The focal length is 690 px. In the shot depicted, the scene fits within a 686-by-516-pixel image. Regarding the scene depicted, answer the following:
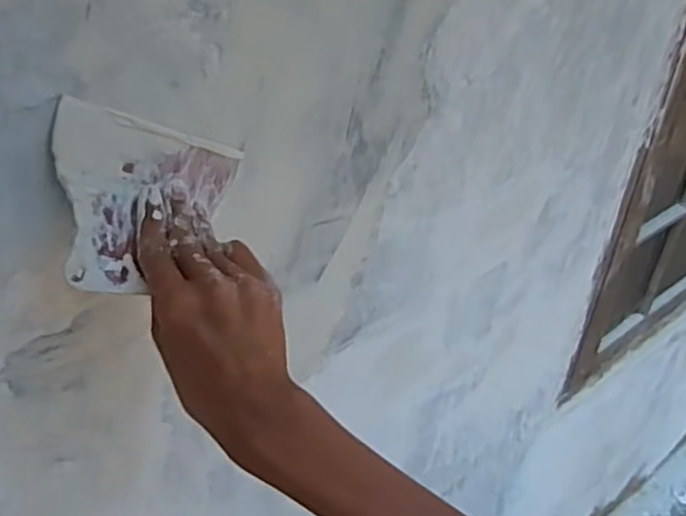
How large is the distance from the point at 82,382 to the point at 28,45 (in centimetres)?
22.7

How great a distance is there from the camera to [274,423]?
14.90 inches

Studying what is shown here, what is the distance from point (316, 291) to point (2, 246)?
0.255 meters

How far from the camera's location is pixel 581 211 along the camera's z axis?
0.827 metres

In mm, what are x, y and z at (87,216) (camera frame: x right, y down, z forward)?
(-141, -23, 383)

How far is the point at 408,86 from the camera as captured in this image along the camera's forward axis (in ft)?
1.709

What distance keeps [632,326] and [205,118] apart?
101.1 centimetres

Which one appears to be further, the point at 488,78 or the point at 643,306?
the point at 643,306

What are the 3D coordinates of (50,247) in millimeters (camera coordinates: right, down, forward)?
(-169, -6, 401)

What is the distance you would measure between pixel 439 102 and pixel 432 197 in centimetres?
9.3

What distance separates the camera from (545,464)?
49.49 inches

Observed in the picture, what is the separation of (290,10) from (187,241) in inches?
6.05

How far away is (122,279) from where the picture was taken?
386 millimetres

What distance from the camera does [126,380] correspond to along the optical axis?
0.489 meters

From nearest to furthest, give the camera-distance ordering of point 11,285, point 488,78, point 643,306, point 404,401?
point 11,285
point 488,78
point 404,401
point 643,306

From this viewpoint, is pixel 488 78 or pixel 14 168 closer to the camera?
pixel 14 168

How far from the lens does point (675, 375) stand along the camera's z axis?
151.6 centimetres

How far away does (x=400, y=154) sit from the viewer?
55.3cm

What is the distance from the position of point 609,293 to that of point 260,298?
2.692 feet

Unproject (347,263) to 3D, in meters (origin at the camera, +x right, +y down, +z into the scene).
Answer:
(0.004, 0.005, 0.583)

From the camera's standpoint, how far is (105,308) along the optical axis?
45.2 cm

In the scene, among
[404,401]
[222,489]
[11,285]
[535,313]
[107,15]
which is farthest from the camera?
[535,313]

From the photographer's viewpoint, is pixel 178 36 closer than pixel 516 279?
Yes
